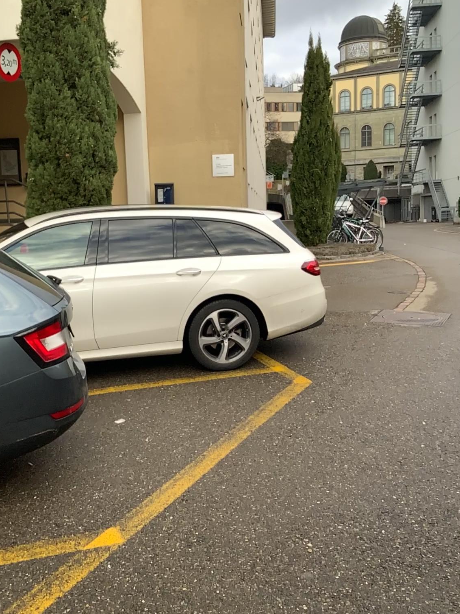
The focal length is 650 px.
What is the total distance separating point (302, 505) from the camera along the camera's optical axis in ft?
11.1

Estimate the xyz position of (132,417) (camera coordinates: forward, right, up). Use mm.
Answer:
(4563, -683, -770)

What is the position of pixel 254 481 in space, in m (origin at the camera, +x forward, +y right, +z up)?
(3.65, 0.13, -0.96)

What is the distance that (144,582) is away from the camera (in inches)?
108

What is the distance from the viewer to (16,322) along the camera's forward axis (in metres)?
3.42

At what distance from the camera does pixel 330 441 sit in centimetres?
414

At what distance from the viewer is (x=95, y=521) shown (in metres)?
3.22

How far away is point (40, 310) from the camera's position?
11.8 ft

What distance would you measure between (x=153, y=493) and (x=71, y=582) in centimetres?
81

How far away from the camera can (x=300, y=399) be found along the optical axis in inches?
192

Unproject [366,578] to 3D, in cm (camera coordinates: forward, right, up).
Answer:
(277, 57, -113)

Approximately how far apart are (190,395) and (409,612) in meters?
2.67

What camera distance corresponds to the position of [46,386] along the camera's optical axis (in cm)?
342

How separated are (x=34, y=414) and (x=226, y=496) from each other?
3.61ft

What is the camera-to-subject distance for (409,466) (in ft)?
12.4
